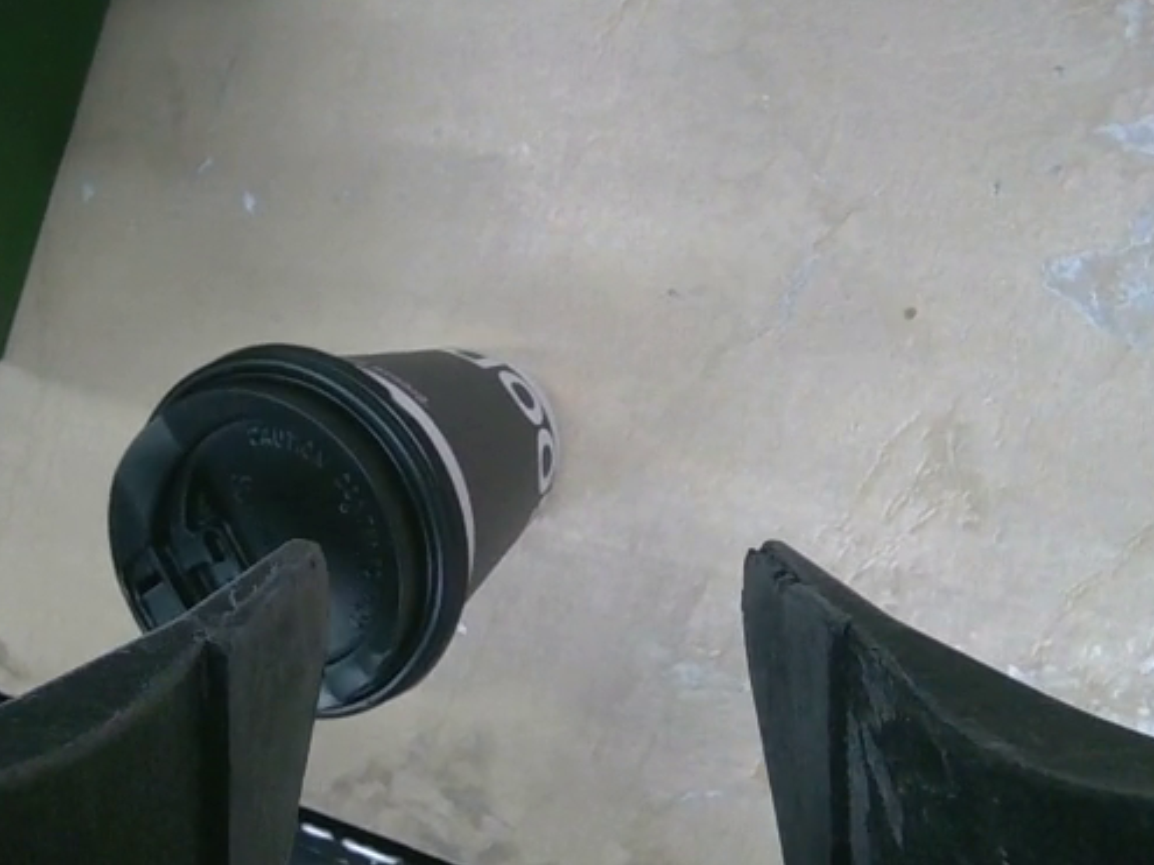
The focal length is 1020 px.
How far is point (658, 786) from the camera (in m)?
0.34
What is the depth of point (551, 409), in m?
0.33
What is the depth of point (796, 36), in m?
0.28
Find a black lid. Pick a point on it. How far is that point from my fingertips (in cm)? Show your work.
Where the fingertips would meet: pixel (534, 560), depth ≈ 15.0 cm
Black lid: pixel (255, 469), depth ≈ 22.5 cm
Forward = object depth − fingertip depth = 22.5 − 15.0 = 7.5 cm
Right of the fingertips ≈ -6.3 cm
Down from the fingertips ≈ -1.2 cm
Total distance = √(forward² + right² + down²) = √(7.5² + (-6.3)² + (-1.2)²) = 9.9 cm
